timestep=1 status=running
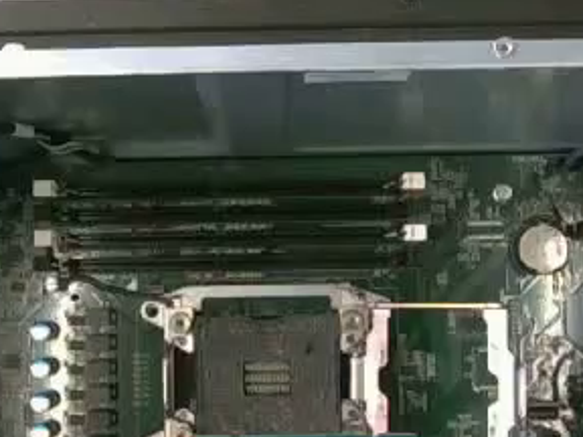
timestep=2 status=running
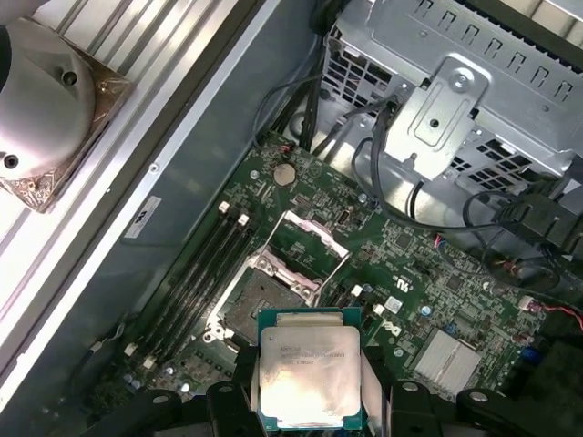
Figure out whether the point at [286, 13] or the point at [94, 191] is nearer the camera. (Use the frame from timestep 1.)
The point at [286, 13]
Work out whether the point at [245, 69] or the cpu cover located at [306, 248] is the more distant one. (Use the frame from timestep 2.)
The cpu cover located at [306, 248]
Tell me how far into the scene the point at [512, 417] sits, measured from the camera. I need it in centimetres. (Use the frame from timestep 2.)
9.6 centimeters
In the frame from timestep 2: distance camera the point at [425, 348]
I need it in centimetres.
31.1 centimeters
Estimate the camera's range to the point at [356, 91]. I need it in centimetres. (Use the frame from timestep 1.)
24.7 centimeters
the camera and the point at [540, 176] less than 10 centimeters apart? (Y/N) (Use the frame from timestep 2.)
N
